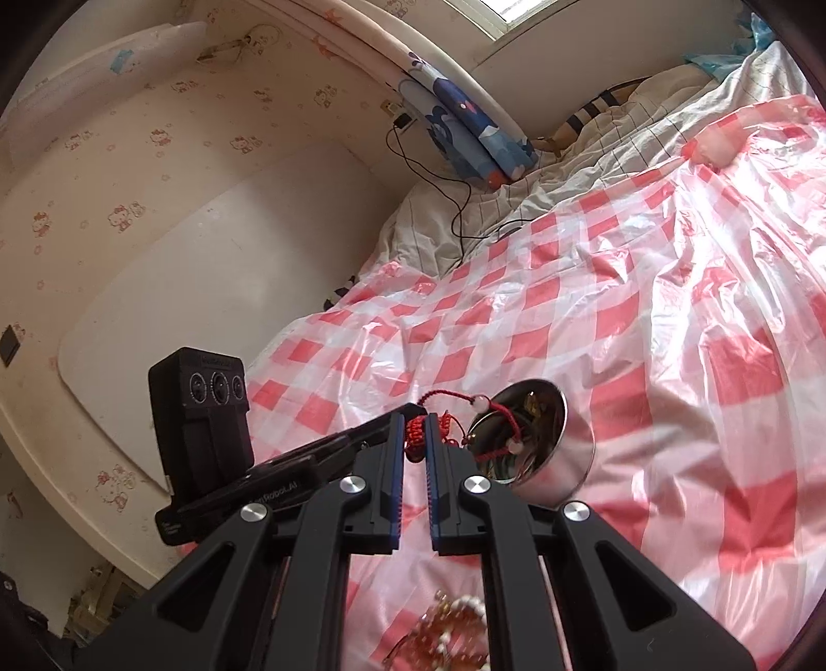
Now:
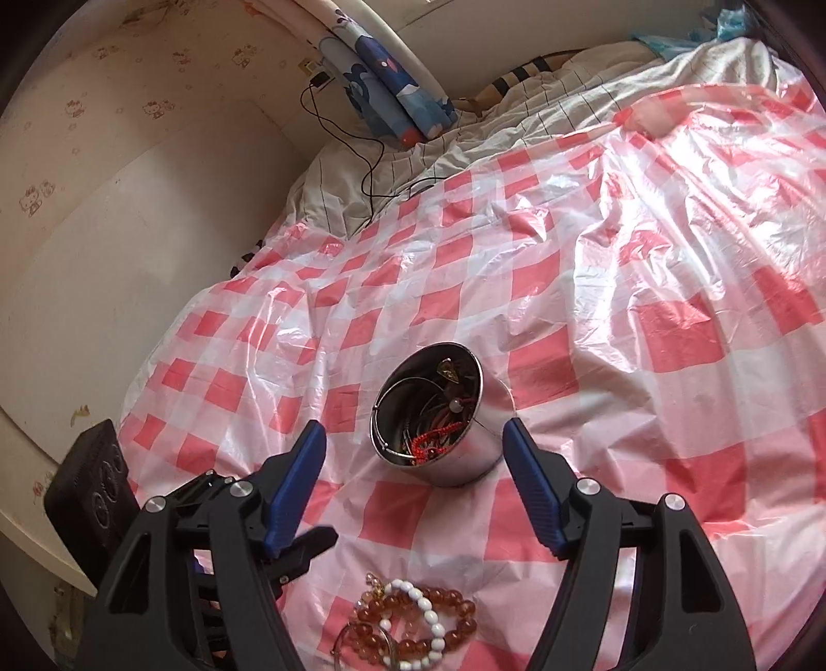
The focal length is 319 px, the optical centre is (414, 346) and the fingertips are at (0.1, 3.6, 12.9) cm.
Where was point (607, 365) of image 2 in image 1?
[678, 399]
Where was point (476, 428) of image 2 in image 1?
[558, 458]
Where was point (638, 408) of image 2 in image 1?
[704, 438]
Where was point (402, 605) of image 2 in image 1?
[466, 620]
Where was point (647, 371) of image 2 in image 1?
[713, 404]
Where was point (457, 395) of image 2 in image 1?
[541, 427]
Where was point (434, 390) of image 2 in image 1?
[522, 423]
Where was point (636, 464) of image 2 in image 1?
[698, 492]
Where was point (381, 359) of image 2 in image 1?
[473, 393]
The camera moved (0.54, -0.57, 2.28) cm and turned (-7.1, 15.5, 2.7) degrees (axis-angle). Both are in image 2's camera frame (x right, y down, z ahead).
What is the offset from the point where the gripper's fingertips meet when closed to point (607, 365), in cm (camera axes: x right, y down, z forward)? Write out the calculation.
Same point in image 1: (678, 399)
Lens distortion: too large to triangulate
Estimated depth ~ 17.0 cm
Right of the camera ~ 11.9 cm
Down from the camera ~ 1.2 cm
From the fingertips = (right, down, depth) - fingertips = (11.9, 1.2, 17.0) - (0.1, 3.6, 12.9) = (11.8, -2.4, 4.1) cm
Is that point where the fingertips would close? no
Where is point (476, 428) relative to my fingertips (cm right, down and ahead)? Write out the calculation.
Same point in image 1: (558, 458)
Lens distortion: too large to triangulate
Estimated depth ~ 18.1 cm
Right of the camera ~ 3.6 cm
Down from the camera ~ 4.9 cm
From the fingertips = (right, down, depth) - fingertips = (3.6, 4.9, 18.1) - (0.1, 3.6, 12.9) = (3.5, 1.3, 5.2) cm
Is that point where the fingertips would close? no
